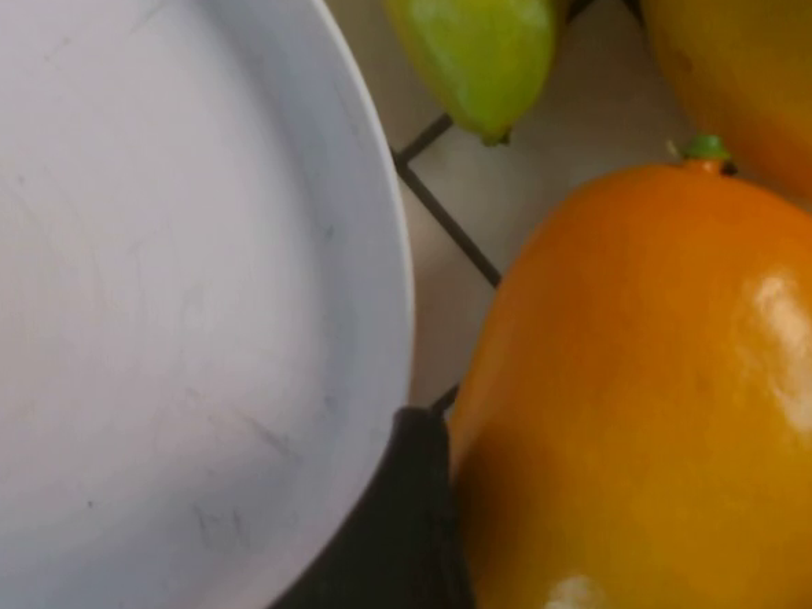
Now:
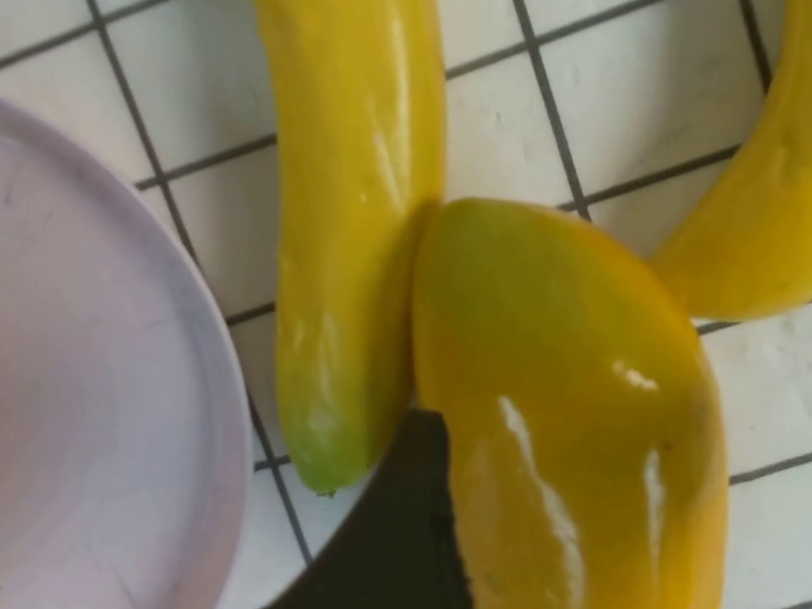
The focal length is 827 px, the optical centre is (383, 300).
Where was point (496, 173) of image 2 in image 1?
out of view
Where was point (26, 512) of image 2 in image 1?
[66, 375]
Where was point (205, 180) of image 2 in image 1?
out of view
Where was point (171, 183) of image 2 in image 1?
out of view
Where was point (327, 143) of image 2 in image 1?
out of view
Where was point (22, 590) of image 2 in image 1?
[105, 493]
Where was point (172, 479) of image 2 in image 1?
[250, 241]
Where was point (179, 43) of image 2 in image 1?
out of view
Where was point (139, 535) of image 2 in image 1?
[236, 343]
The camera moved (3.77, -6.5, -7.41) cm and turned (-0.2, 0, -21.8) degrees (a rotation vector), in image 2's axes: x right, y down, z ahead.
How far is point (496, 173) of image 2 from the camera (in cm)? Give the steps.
Match in image 1: out of view, so can't triangulate
Depth ≈ 19.8 cm
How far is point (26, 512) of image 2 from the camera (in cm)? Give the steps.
Match in image 1: (66, 375)
Lens distortion: small
With the camera's turn undone = (66, 375) rotated by (0.2, 0, 21.8) degrees = (61, 249)
Parallax in y = 249 - 512 = -263 px
Pixels from centre = 249 - 300 = -51 px
Depth = (focal length * move down - pixels from centre * move ahead) / parallax = (827 * (-6.5) - (-51) * (-7.41)) / (-263) = (-5375.5 - 377.91) / (-263) = -5753.41 / (-263) = 21.9 cm
